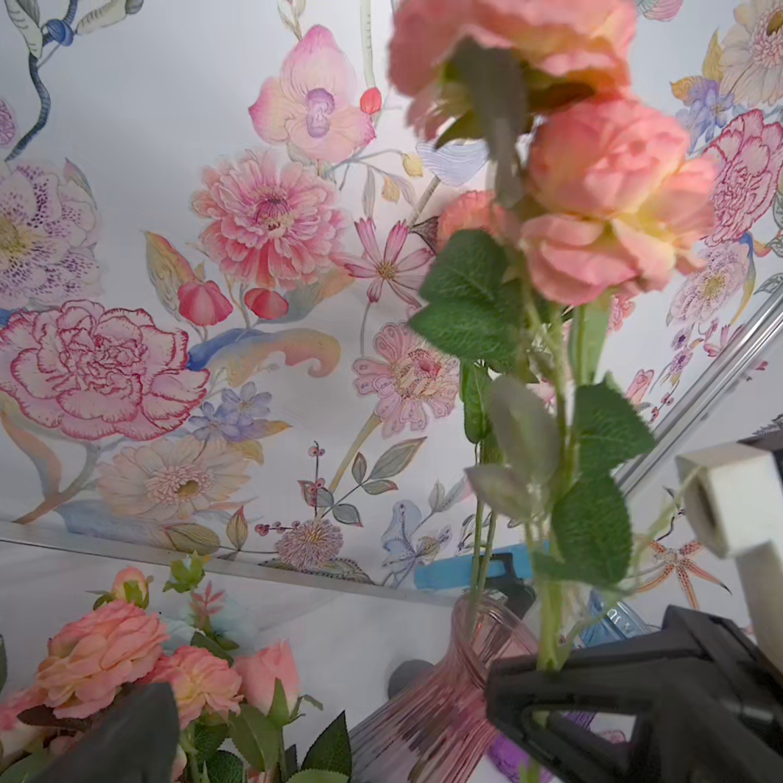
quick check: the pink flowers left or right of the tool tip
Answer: left
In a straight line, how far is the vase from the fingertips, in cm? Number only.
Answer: 30.8
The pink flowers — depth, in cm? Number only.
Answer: 28.0
